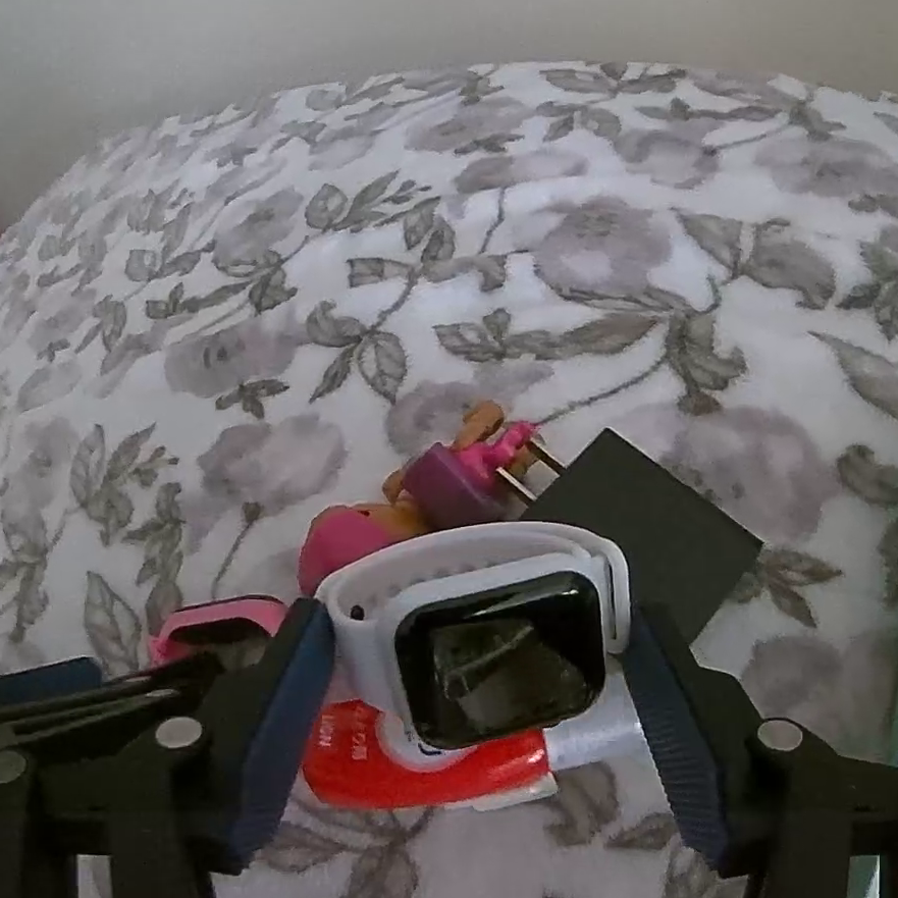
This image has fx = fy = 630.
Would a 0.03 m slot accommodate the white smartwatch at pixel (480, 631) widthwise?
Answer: No
